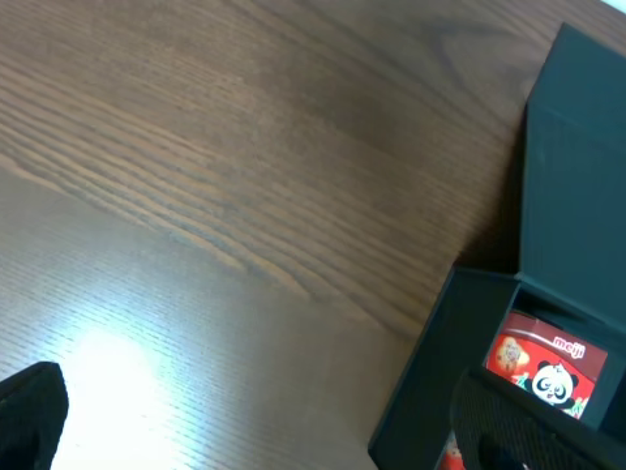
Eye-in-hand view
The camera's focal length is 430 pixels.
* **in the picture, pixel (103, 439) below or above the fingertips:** below
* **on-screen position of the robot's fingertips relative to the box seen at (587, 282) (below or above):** below
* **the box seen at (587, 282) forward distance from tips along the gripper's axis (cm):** 19
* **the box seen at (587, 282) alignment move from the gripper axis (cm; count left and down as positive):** [-25, 10]
